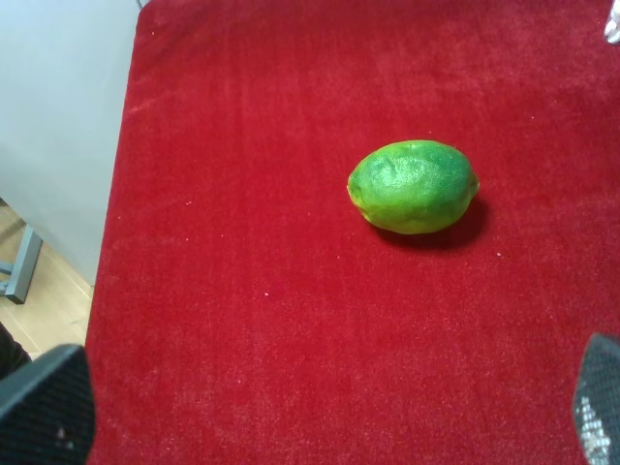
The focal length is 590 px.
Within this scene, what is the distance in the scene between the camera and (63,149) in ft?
2.49

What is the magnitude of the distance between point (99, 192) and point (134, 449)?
53.2cm

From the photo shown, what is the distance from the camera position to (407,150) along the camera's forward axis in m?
0.39

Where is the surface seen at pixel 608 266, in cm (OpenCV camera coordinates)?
(20.0, 2.6, 39.8)

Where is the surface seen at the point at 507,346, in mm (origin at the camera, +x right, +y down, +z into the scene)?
(125, 74, 374)

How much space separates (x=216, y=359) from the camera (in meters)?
0.39

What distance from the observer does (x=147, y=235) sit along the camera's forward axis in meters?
0.46

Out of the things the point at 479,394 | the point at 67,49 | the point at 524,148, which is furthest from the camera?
the point at 67,49

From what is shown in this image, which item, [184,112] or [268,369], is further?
[184,112]

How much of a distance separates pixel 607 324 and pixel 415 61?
0.950 feet

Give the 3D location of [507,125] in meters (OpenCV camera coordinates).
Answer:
(0.162, -0.084, 0.485)

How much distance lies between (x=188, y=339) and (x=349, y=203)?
157 mm

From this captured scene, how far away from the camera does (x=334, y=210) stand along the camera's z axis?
454 mm

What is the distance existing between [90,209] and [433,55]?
1.786ft

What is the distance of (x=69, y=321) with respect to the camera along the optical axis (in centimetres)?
100.8

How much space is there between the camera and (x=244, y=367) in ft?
1.27

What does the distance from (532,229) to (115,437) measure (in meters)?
0.31

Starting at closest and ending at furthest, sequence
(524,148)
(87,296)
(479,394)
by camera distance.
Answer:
(479,394) < (524,148) < (87,296)

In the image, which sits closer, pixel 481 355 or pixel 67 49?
pixel 481 355

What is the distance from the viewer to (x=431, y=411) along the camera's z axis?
1.168 ft

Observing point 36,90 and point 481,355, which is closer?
point 481,355

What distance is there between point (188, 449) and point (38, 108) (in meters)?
0.51

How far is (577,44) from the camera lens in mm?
533
